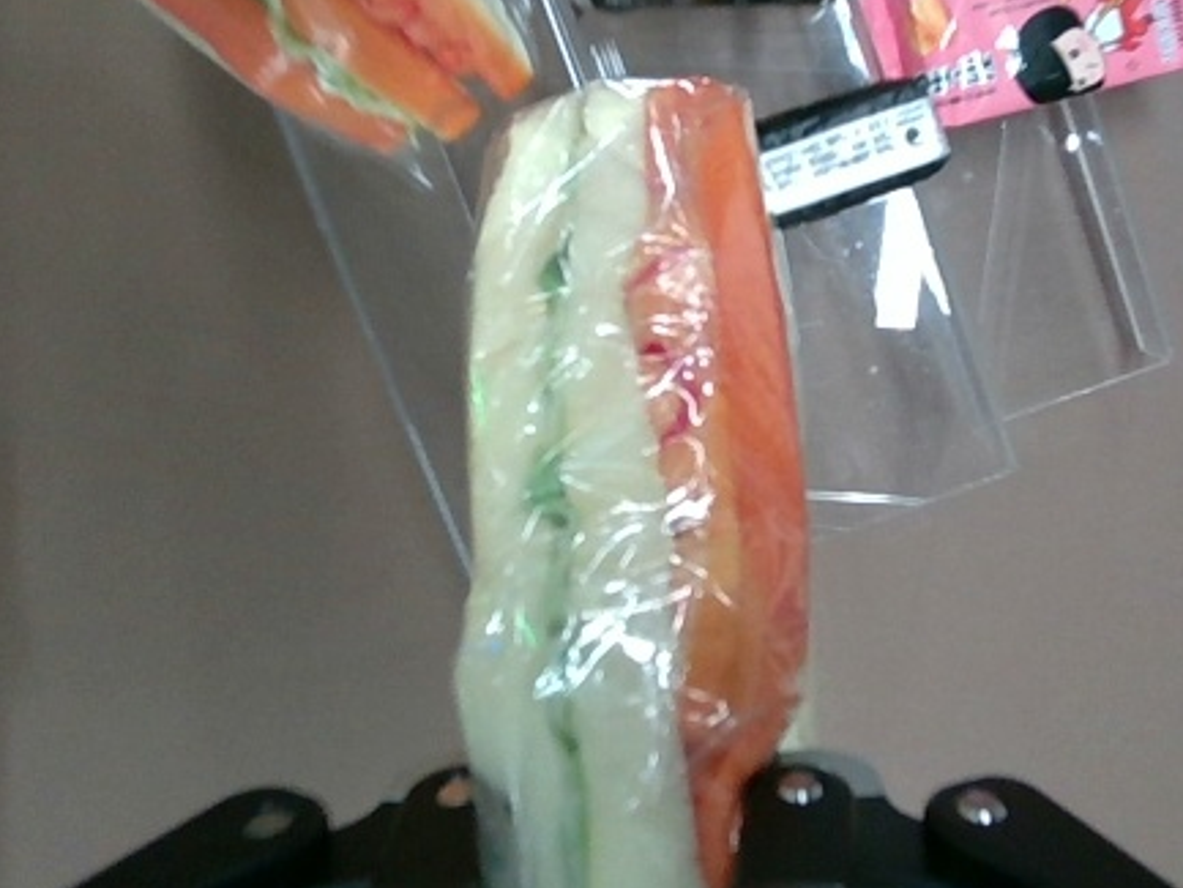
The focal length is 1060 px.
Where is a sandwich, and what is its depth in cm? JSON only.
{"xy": [637, 501], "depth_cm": 12.8}
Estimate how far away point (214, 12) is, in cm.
18.9
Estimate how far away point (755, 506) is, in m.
0.133
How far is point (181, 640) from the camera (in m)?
0.423
